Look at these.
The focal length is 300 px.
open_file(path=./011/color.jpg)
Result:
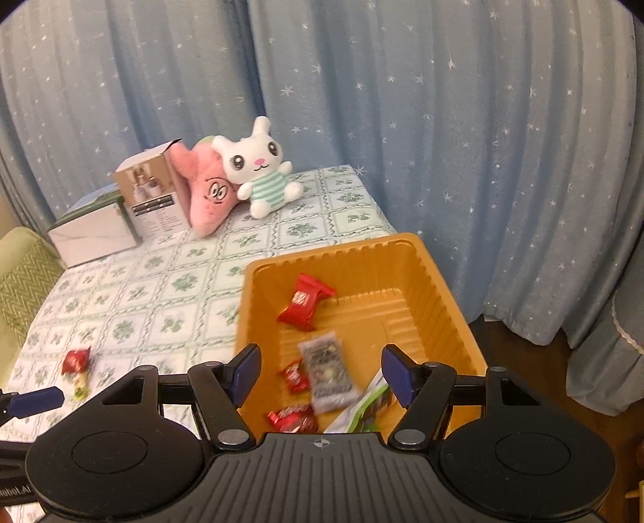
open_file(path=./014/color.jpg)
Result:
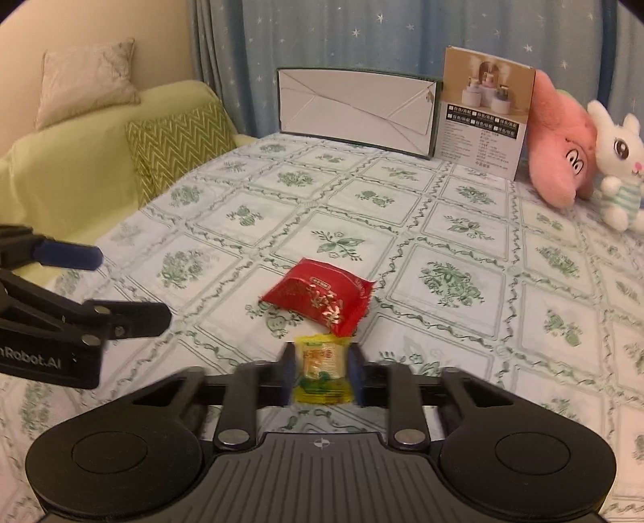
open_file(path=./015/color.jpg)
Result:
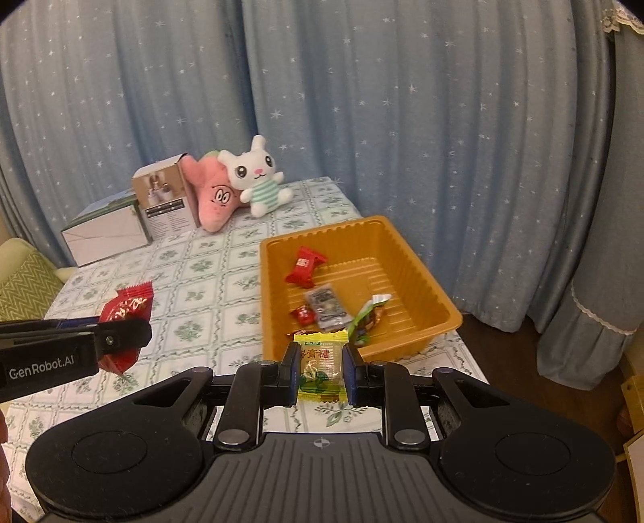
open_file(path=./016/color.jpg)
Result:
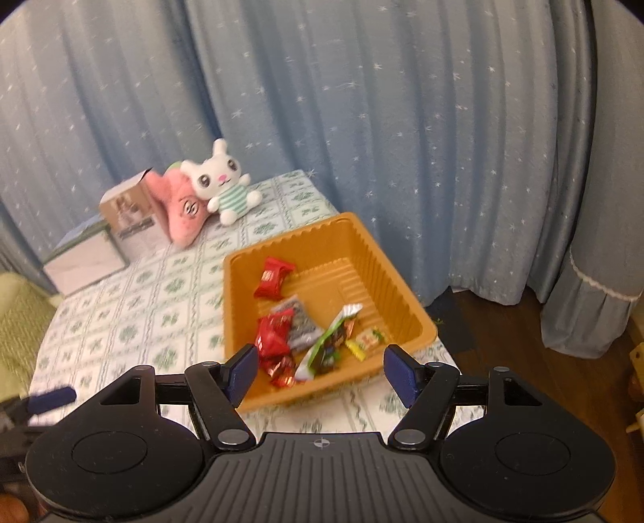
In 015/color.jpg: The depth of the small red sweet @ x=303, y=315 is 408 millimeters.
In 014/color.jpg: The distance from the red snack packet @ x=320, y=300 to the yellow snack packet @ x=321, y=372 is 51 millimeters.
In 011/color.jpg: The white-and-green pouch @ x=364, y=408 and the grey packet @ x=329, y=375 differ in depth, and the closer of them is the white-and-green pouch.
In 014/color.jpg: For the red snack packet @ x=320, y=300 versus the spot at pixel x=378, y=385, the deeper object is the red snack packet @ x=320, y=300.
